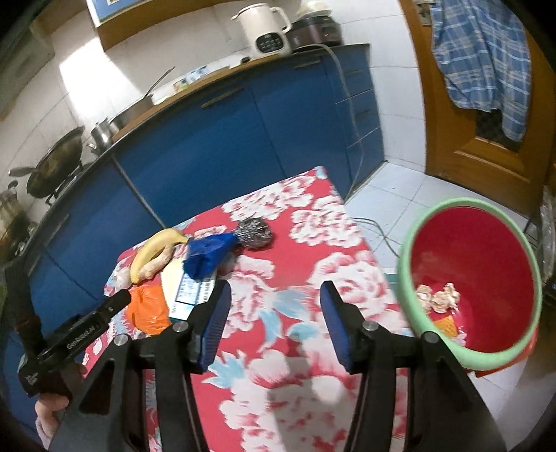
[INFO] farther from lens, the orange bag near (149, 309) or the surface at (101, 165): The surface at (101, 165).
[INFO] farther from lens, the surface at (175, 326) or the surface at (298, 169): The surface at (298, 169).
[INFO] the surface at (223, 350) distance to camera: 8 inches.
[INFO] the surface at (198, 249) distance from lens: 10 inches.
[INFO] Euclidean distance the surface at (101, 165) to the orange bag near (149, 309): 18 inches.
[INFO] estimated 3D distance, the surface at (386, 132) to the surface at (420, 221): 44 inches.
